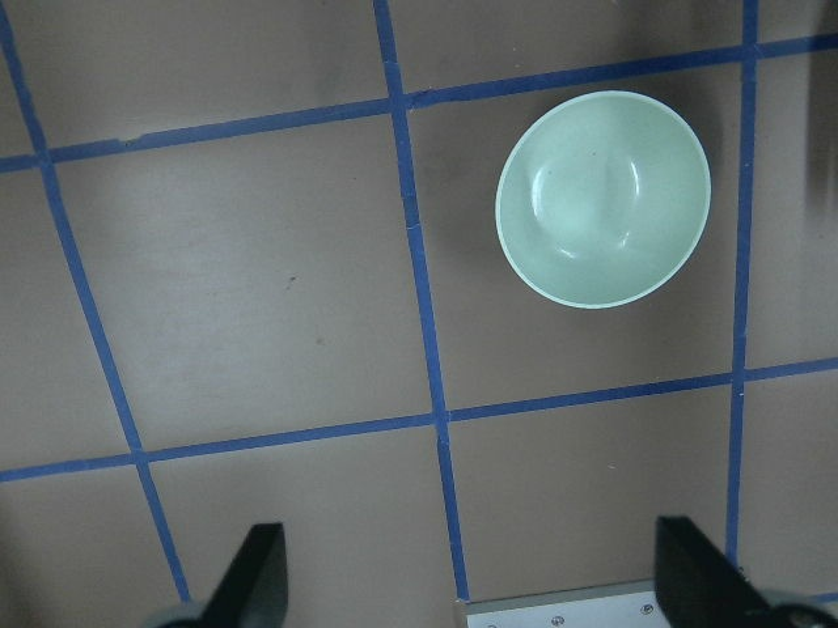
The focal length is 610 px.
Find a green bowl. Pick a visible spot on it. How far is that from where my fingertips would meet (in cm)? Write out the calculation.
Where the fingertips would meet: at (467, 534), depth: about 16.0 cm
Green bowl: at (604, 199), depth: about 42.7 cm
Forward = object depth - fingertip depth = 42.7 - 16.0 = 26.7 cm
Right of the fingertips: about 11.7 cm
Down from the fingertips: about -14.0 cm
Distance = sqrt(forward^2 + right^2 + down^2) = sqrt(26.7^2 + 11.7^2 + (-14.0)^2) = 32.3 cm
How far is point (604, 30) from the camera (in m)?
0.398
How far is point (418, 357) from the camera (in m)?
0.468
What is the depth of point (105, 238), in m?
0.431
